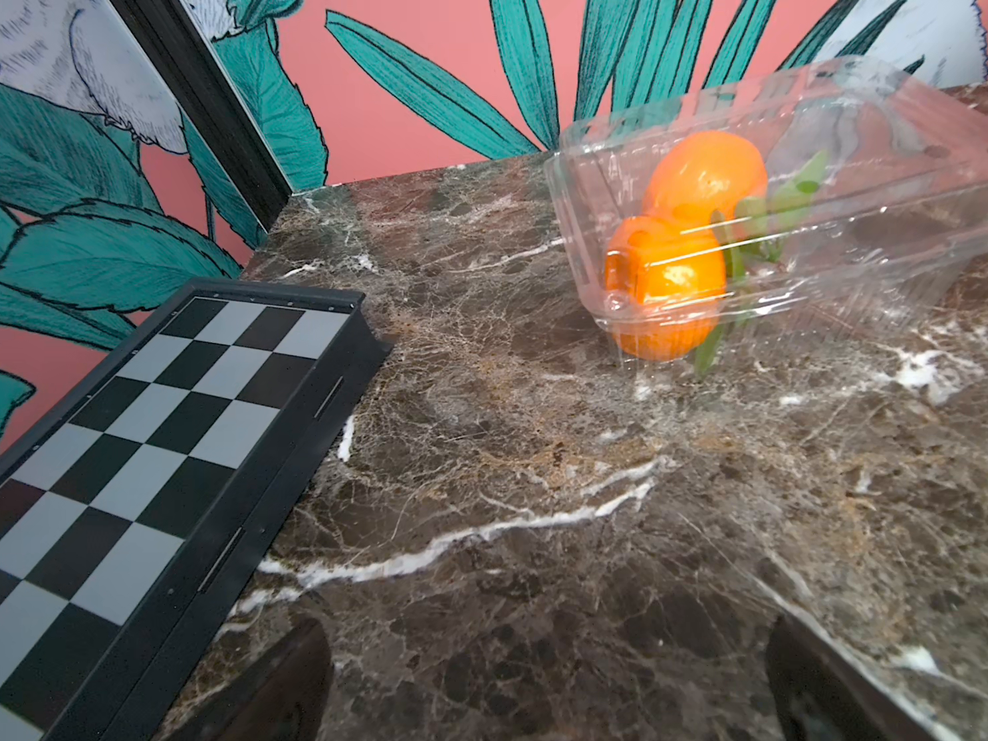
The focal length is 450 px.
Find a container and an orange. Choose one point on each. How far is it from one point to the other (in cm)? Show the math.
Container: pixel (770, 239), depth ≈ 17.3 cm
Orange: pixel (663, 267), depth ≈ 17.3 cm
Difference across the image ≈ 4.2 cm
Depth difference = 17.3 − 17.3 = 0.0 cm
Straight-line distance = √(difference across the image² + depth difference²) = √(4.2² + 0.0²) = 4.2 cm
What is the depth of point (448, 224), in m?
0.319
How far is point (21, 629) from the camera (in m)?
0.149
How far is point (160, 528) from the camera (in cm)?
16.6
